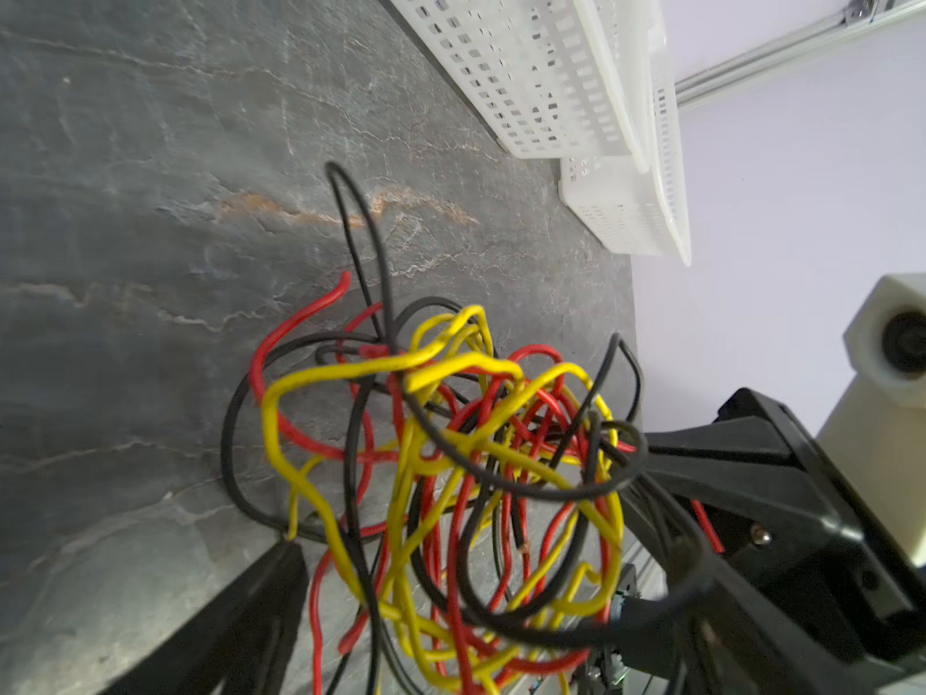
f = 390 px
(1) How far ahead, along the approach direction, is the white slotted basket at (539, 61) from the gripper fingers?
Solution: 20.2 centimeters.
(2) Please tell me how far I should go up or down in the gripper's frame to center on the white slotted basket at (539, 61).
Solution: Up 12.1 centimeters.
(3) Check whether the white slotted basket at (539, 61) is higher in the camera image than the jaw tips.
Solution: Yes.
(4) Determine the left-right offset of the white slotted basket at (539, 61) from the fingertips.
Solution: Right 3.7 centimeters.
